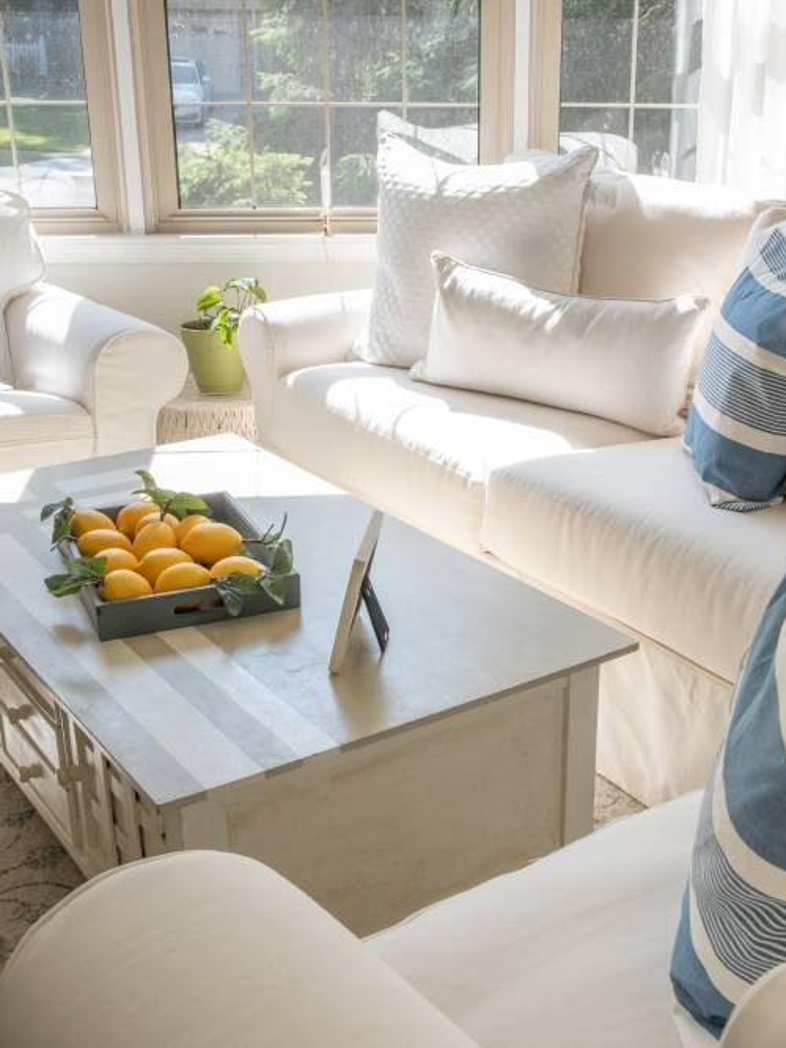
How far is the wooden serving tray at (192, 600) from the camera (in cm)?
185.4
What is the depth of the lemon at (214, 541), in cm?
196.5
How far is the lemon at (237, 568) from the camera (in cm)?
189.8
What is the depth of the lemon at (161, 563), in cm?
191.4
